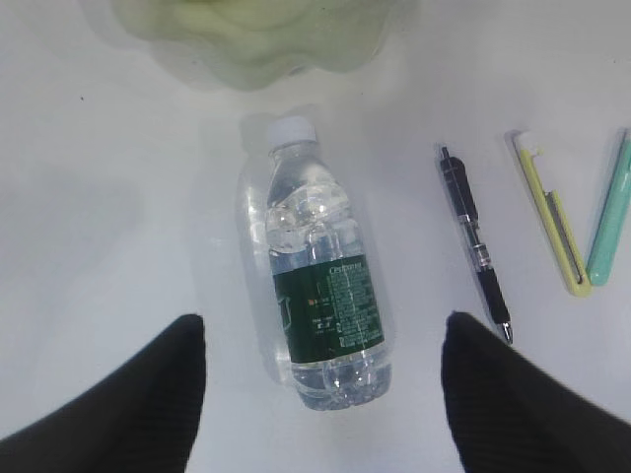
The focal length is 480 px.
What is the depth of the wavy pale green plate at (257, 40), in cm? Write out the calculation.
Real size ≈ 16.4 cm
Edge pixels: (152, 45), (380, 45)
Apparent size = 380 − 152 = 228 px
Depth = focal length × real size ÷ apparent size = 480 × 16.4 ÷ 228 = 34.5 cm
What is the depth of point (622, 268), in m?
0.368
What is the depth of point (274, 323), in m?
0.324
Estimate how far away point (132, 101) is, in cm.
33.2
